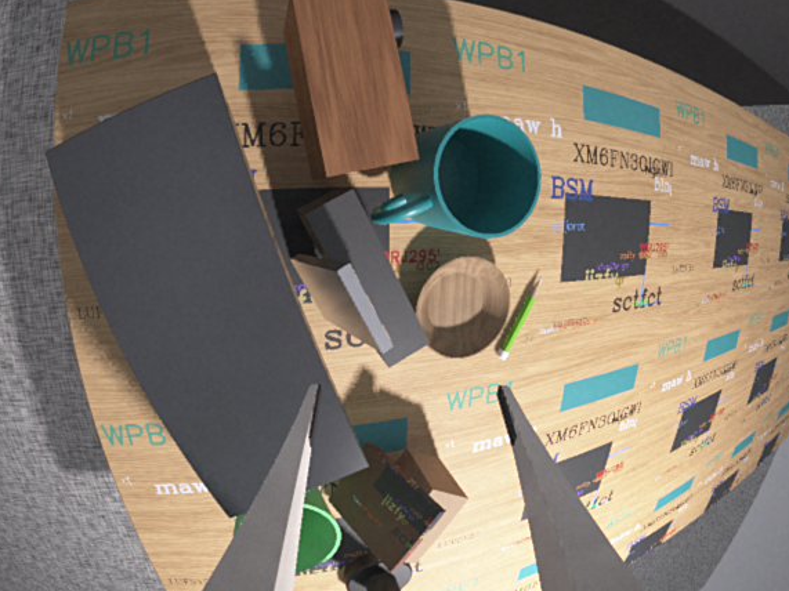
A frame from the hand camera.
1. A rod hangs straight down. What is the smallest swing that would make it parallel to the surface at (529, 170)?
about 1 deg
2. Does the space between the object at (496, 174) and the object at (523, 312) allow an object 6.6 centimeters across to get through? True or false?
true
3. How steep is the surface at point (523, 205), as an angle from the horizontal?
about 89 deg
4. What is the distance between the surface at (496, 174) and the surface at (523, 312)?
about 15.2 centimeters
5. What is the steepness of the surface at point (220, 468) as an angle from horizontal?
about 0 deg
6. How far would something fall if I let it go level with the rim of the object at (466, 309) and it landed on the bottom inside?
about 2.2 centimeters
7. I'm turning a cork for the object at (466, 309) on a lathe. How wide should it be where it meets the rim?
about 9.6 centimeters
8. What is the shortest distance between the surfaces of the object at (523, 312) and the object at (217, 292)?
about 17.1 centimeters
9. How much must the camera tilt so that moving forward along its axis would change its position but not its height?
about 67 deg
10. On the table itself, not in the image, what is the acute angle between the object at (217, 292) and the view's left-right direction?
about 72 deg
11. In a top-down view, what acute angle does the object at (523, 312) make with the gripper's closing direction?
about 63 deg
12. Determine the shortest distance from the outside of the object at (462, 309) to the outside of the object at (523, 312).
about 2.9 centimeters
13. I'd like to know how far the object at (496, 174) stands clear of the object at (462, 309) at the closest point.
about 2.7 centimeters
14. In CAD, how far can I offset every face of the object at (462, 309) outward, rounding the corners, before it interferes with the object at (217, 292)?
about 8.7 centimeters
